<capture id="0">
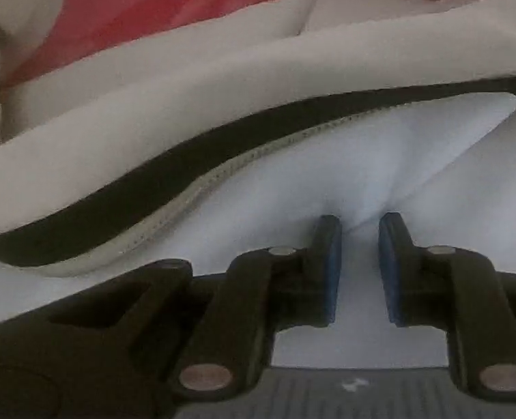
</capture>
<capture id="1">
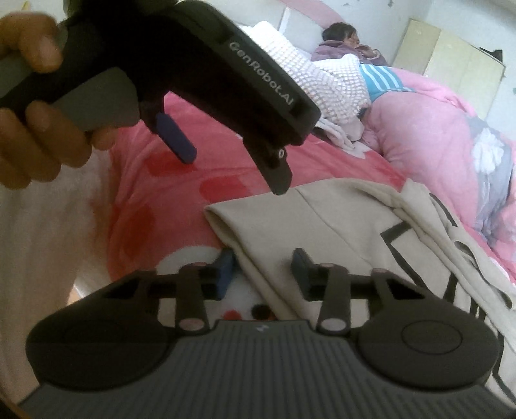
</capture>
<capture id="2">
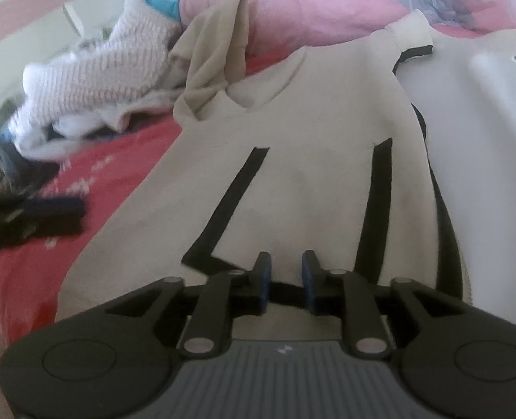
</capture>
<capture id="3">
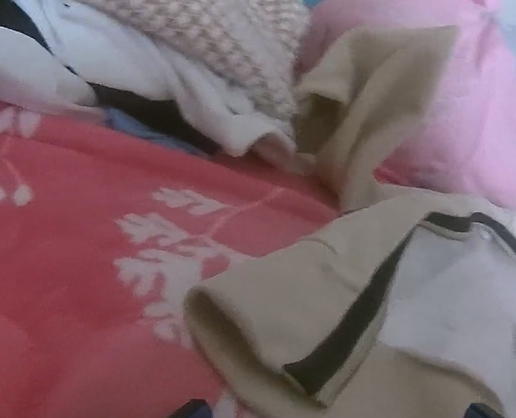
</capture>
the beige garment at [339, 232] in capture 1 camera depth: 20.9 centimetres
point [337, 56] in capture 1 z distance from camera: 103.8 centimetres
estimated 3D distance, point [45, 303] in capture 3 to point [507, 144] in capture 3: 54.8 centimetres
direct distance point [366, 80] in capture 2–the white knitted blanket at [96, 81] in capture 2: 39.0 centimetres
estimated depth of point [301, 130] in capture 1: 9.7 centimetres
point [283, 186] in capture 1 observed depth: 15.0 centimetres
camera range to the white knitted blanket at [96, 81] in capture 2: 37.6 centimetres
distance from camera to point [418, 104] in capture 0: 12.2 centimetres
